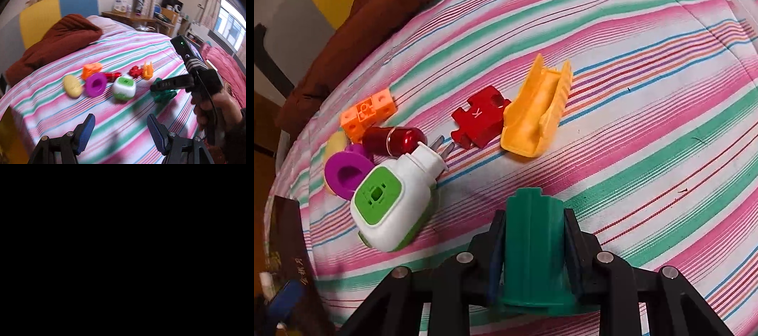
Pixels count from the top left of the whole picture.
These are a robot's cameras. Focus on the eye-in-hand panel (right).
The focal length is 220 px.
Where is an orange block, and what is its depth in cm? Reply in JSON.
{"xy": [367, 113], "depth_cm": 15.9}
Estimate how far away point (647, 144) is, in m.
0.126
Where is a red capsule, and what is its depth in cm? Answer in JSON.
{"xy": [394, 140], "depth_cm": 14.4}
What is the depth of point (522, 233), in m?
0.094
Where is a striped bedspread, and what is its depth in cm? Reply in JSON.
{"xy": [659, 109], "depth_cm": 13.0}
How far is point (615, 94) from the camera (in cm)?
14.1
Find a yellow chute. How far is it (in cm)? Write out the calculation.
Position in the image: (535, 112)
Edges: (515, 98), (562, 116)
Span in pixels = sqrt((562 - 515)**2 + (116 - 98)**2) = 50 px
True span ~ 3.2 cm
Distance from the camera = focal length * true span / span in pixels = 220 * 3.2 / 50 = 14.1 cm
